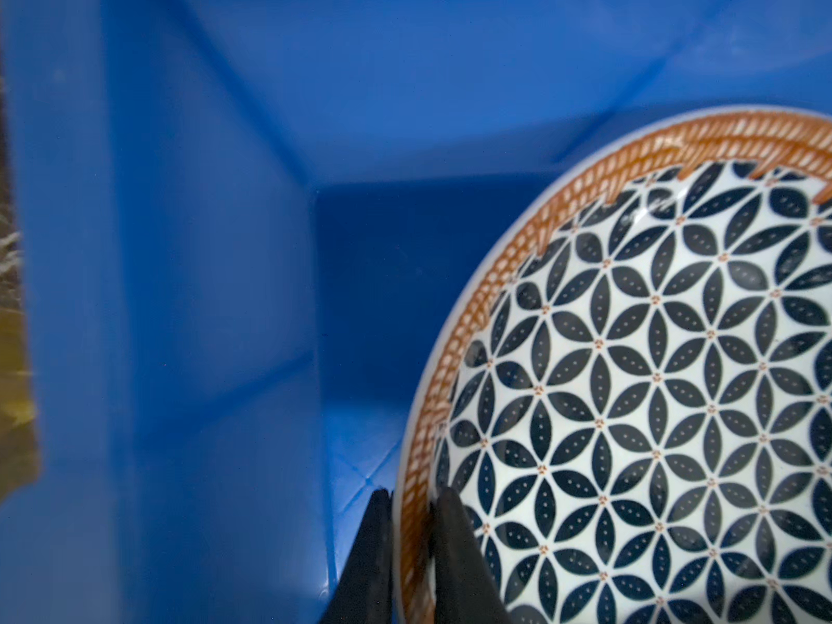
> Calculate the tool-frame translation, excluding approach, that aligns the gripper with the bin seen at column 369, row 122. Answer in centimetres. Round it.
left: 1 centimetre and up: 9 centimetres
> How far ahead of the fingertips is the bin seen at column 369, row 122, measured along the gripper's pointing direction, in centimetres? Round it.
4 centimetres
